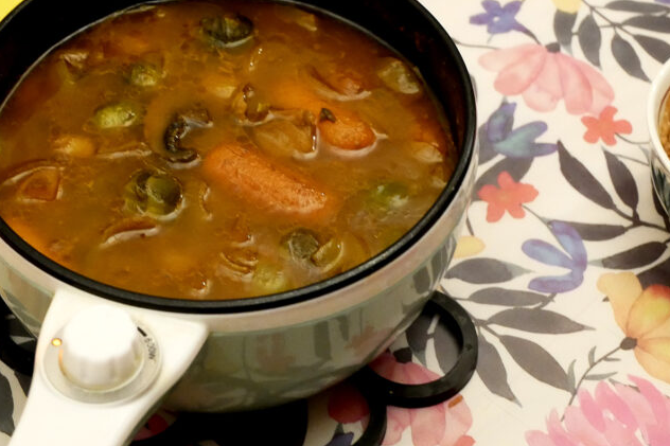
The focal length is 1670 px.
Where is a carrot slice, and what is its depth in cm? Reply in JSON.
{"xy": [265, 182], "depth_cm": 67.5}
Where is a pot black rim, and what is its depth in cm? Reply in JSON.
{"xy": [219, 304], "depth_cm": 57.8}
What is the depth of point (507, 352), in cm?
71.2
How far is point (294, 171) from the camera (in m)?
0.685
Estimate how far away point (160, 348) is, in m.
0.573
